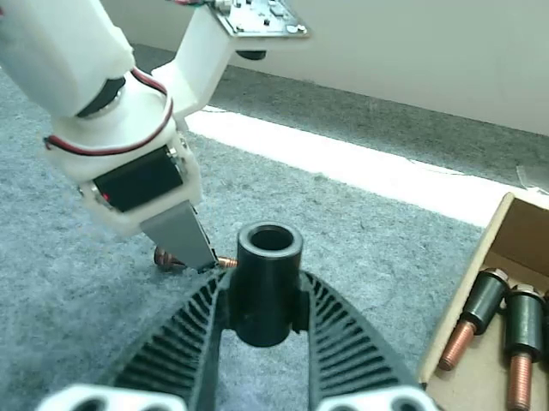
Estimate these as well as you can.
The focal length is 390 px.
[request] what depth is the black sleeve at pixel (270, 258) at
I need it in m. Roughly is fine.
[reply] 0.11
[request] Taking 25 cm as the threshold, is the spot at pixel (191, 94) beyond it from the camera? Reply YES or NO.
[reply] NO.
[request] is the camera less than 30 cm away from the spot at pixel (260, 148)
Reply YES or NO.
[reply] NO.
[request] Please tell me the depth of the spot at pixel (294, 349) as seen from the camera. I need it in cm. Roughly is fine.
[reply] 22
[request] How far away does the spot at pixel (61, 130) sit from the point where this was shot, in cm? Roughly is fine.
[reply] 15
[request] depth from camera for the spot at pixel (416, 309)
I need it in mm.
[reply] 241
